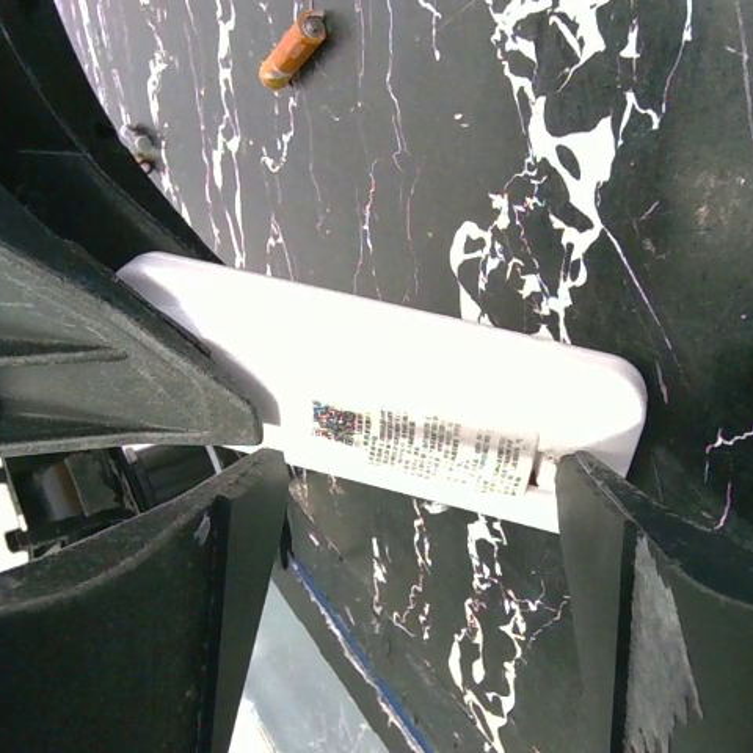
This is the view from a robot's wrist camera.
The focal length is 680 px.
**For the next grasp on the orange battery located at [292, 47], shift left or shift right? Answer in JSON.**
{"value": "left"}

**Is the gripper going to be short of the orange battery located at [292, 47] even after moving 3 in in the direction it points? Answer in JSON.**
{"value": true}

